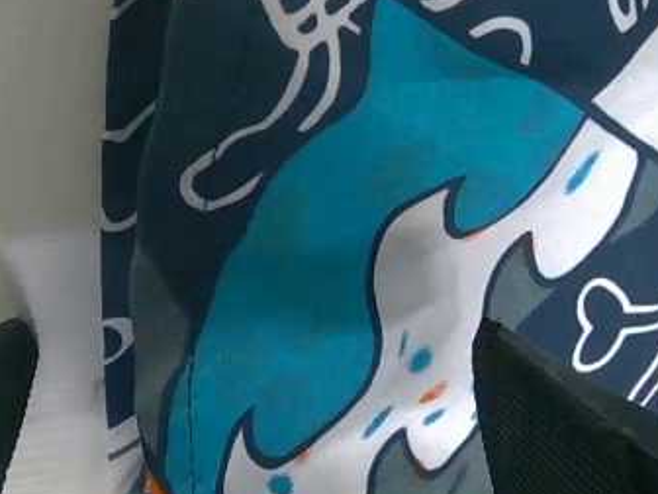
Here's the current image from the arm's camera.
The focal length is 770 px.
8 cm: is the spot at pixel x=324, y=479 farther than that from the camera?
Yes.
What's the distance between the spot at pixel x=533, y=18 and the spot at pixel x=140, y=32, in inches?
Measured point to point, the spot at pixel x=533, y=18 and the spot at pixel x=140, y=32 are 3.0 in apart.
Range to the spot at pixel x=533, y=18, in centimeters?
From the lens, the spot at pixel x=533, y=18 is about 14.9 cm away.
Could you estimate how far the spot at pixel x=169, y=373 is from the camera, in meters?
The camera sees the spot at pixel x=169, y=373 at a depth of 0.154 m.
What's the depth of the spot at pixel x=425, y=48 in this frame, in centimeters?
Seen from the camera, the spot at pixel x=425, y=48 lies at a depth of 14.5 cm.
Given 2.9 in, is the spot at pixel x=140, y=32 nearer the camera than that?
No.
